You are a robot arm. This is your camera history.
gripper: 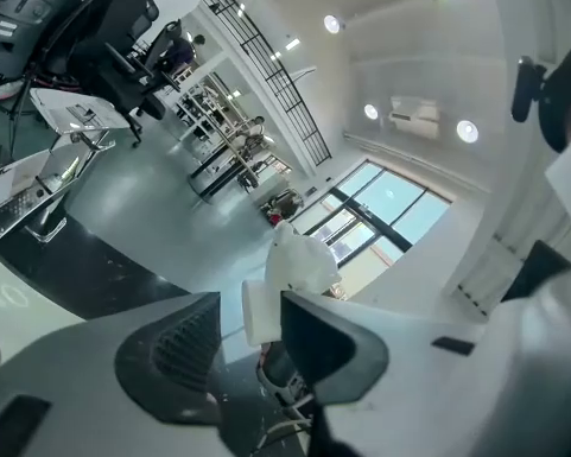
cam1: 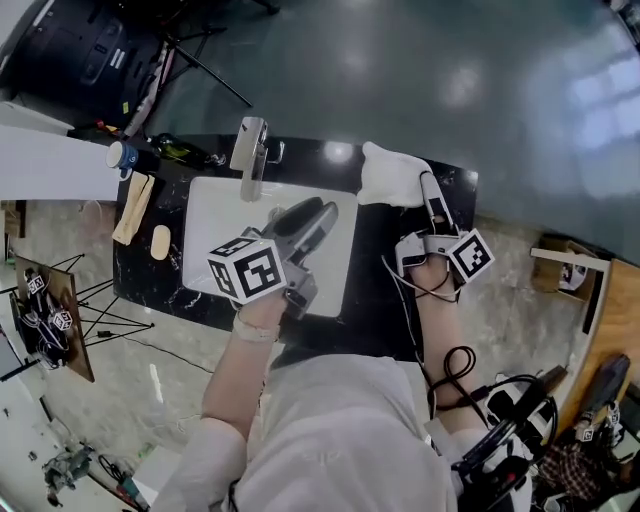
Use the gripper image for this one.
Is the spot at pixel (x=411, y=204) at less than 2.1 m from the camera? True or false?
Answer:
false
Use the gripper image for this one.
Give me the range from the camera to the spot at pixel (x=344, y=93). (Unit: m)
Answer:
5.56
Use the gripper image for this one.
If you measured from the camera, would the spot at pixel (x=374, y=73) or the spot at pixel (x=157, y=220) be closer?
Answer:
spot at pixel (x=157, y=220)
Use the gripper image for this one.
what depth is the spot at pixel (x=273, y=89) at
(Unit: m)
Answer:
4.81
